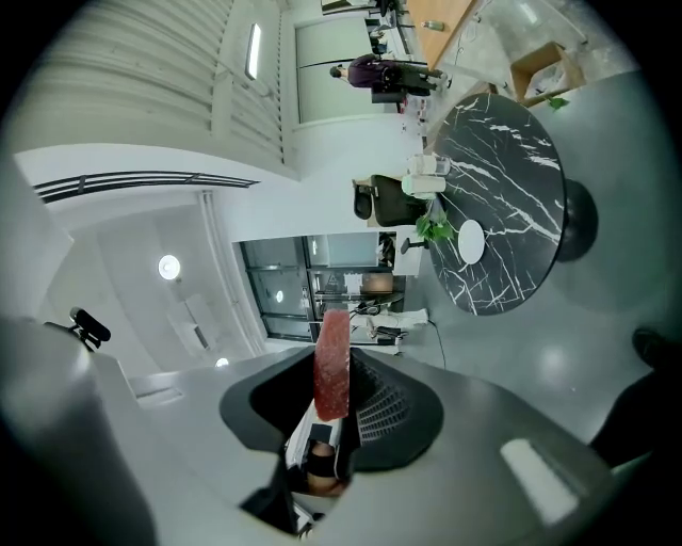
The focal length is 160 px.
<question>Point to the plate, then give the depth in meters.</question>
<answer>x=469, y=242, 0.48 m</answer>
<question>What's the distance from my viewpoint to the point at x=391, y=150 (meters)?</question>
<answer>2.58</answer>
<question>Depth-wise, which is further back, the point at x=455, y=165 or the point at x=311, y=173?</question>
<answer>point at x=311, y=173</answer>
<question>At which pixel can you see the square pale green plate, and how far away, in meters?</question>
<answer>Not in the image.</answer>
